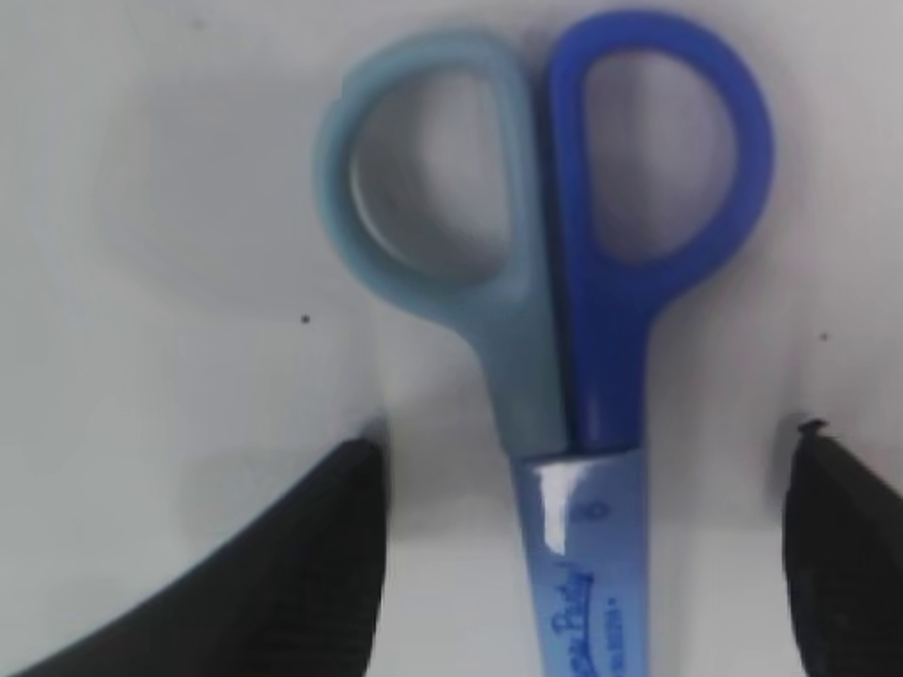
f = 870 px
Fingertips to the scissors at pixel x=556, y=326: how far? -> It measures 0.03 m.
